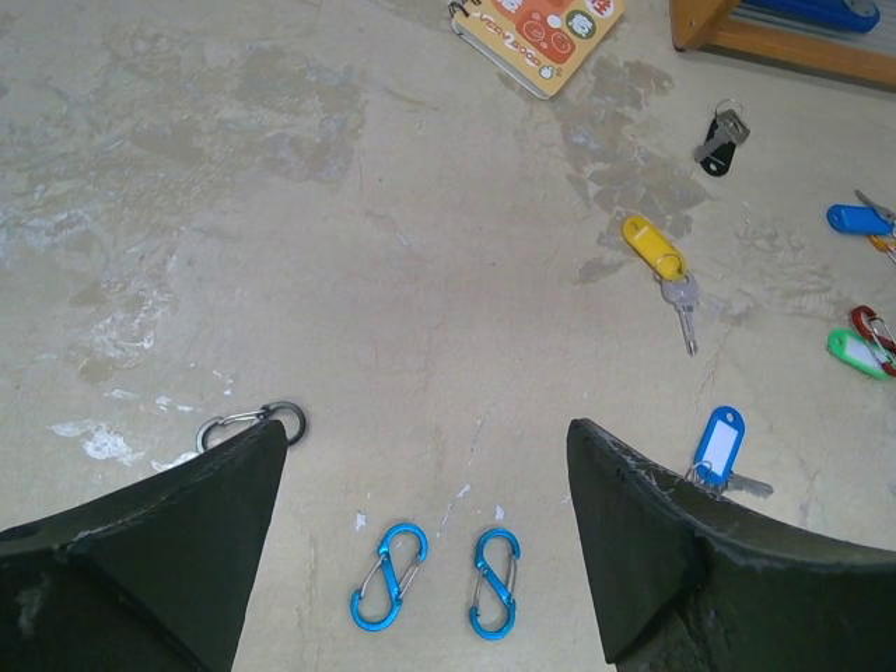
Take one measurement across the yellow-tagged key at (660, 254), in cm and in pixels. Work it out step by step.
Actual size ≈ 5.0 cm
Endpoints: (627, 219), (683, 278)
Size in pixels = √((683 - 627)² + (278 - 219)²) = 81 px
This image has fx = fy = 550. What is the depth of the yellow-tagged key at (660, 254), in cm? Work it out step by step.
Depth = focal length · actual size / size in pixels = 550 · 5.0 / 81 = 34.0 cm
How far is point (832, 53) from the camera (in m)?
0.38
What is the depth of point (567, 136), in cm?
34.5
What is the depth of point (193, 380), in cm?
26.7
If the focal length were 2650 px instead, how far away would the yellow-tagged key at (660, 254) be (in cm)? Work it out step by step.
Depth = focal length · actual size / size in pixels = 2650 · 5.0 / 81 = 163.6 cm
